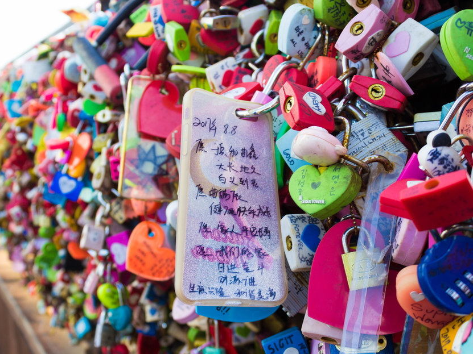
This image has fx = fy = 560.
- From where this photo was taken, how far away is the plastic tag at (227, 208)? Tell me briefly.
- Depth: 15.5in.
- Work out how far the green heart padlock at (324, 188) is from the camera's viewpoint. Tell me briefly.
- 14.0in.
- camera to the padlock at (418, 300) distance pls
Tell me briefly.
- Somewhere near 12.5in.
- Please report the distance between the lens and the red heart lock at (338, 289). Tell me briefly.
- Approximately 14.9in.
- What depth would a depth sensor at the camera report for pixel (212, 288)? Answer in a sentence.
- The camera is 14.9in from pixel (212, 288).
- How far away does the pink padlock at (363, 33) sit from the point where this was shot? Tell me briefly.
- About 15.2in.
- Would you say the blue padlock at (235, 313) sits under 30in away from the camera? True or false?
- true
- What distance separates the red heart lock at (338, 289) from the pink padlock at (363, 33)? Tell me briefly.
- Roughly 7.0in.
